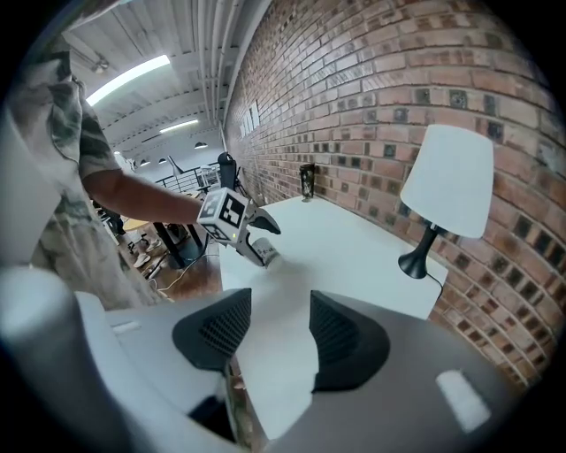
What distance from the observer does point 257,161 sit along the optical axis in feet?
5.870

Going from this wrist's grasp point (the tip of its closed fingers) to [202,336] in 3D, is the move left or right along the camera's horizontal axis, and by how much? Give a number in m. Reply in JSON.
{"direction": "left", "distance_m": 0.031}

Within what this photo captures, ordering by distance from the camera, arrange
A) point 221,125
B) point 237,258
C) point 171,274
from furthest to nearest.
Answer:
point 221,125 > point 171,274 > point 237,258

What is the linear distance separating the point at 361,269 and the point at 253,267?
31.8cm

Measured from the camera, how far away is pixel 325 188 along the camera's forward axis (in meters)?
0.733

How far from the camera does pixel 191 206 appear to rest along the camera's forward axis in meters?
0.267

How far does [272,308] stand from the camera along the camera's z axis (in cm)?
28.1

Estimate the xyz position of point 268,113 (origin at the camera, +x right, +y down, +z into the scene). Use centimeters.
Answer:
(-13.3, -103.5, 102.2)

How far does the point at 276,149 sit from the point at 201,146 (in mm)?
4373

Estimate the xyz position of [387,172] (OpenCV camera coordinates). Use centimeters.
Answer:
(37.6, -18.9, 38.9)

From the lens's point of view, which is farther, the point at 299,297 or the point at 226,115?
the point at 226,115

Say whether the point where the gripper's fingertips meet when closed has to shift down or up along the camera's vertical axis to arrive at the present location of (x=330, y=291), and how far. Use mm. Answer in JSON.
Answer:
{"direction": "down", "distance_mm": 109}

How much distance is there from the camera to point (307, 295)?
299mm

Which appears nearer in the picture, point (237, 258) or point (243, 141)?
point (237, 258)

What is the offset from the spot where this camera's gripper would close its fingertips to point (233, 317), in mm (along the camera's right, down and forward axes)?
(-25, 6, -33)

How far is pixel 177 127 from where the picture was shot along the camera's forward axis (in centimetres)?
307.9

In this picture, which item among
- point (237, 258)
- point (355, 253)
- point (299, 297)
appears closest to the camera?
point (299, 297)

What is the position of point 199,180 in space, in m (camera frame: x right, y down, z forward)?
(-2.903, -1.585, 4.090)

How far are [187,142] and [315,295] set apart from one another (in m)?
5.580

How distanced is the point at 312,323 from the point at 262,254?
259mm

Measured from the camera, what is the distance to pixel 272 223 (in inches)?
14.23

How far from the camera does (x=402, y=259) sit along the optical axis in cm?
31.8

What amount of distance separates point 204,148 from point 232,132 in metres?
1.672

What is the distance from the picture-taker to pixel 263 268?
0.387m

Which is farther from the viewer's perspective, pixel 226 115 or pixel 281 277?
pixel 226 115

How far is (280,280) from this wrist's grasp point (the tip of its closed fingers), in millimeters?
258

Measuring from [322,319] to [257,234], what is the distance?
0.488m
